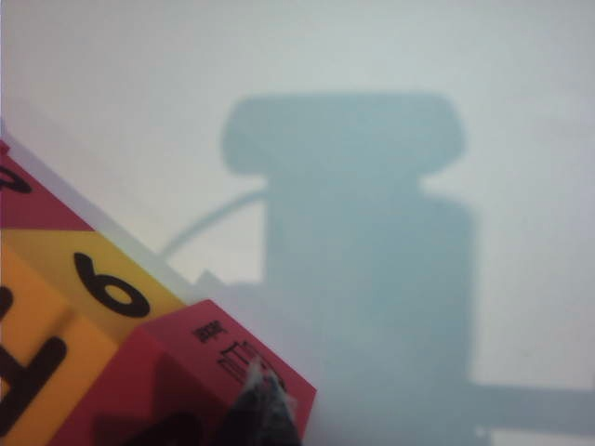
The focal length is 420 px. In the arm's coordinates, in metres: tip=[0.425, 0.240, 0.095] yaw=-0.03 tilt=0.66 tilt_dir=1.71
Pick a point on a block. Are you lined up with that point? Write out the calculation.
Block: pixel (177, 373)
Where the gripper would land if it went straight down: (298, 342)
Error right in the picture: about -0.022 m
Error up in the picture: about 0.001 m
Picture right, in the arm's axes = (cos(yaw), sin(yaw)) = (cos(-0.03), sin(-0.03)) = (1.000, -0.030)
Picture up, in the arm's axes = (-sin(yaw), cos(yaw)) = (0.030, 1.000)
Move = error right * picture right + error up * picture up = -0.022 * (1.000, -0.030) + 0.001 * (0.030, 1.000) = (-0.022, 0.002) m
Target = tip + move = (0.425, 0.240) + (-0.022, 0.002) = (0.403, 0.242) m
Length of the move = sqrt((-0.022)^2 + 0.002^2) = 0.022 m
Lined up (within 0.02 m)? 0.022 >= 0.02, so no
